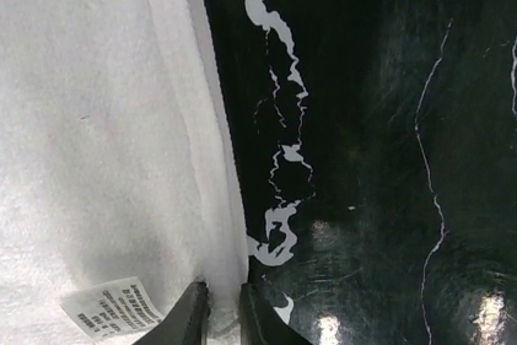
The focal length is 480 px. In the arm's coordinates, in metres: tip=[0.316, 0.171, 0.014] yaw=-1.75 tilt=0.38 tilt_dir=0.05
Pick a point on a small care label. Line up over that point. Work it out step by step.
Small care label: pixel (111, 303)
Spot straight below the gripper: (223, 291)
Error right in the image ~ -0.037 m
Error up in the image ~ -0.008 m
Image right, in the arm's axes = (cos(yaw), sin(yaw)) = (cos(-1.75), sin(-1.75)) = (-0.178, -0.984)
Image up, in the arm's axes = (-sin(yaw), cos(yaw)) = (0.984, -0.178)
Move = error right * image right + error up * image up = -0.037 * (-0.178, -0.984) + (-0.008) * (0.984, -0.178) = (-0.001, 0.038) m
Goal = tip + move = (0.316, 0.171) + (-0.001, 0.038) = (0.315, 0.209) m
Length of the move = sqrt((-0.001)**2 + 0.038**2) = 0.038 m
Lined up to begin with (within 0.02 m)? 0.038 >= 0.02, so no
